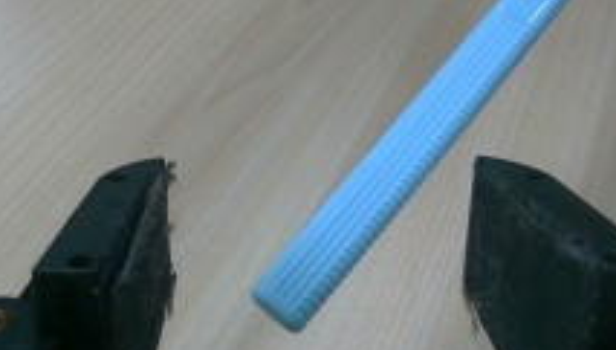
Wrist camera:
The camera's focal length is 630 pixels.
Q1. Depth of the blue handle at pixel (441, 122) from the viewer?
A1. Around 0.138 m

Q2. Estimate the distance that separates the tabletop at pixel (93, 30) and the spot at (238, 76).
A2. Around 0.103 m

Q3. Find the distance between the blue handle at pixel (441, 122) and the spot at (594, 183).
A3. Around 0.106 m

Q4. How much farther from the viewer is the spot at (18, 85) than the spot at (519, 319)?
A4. Around 0.218 m

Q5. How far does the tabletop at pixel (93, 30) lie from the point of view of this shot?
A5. Around 0.336 m

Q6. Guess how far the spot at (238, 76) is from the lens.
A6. Around 0.288 m

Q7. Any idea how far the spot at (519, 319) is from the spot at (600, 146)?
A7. Around 0.163 m

